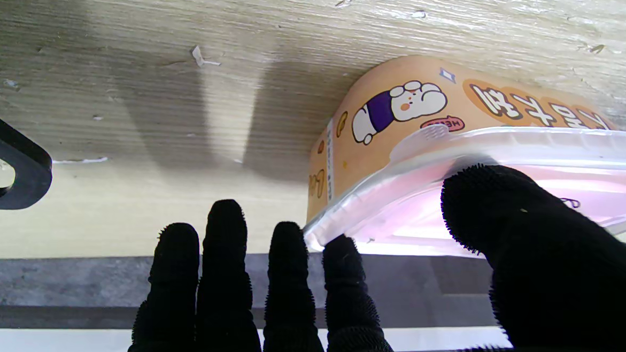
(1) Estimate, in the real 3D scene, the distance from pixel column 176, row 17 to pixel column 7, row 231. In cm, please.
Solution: About 31 centimeters apart.
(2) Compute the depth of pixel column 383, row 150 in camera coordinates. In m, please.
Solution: That's 0.11 meters.
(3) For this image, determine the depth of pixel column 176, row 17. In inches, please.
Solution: It's 4 inches away.
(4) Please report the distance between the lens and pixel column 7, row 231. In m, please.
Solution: Approximately 0.25 meters.
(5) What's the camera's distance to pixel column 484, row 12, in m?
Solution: It's about 0.11 meters away.
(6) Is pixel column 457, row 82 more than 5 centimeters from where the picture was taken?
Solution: yes
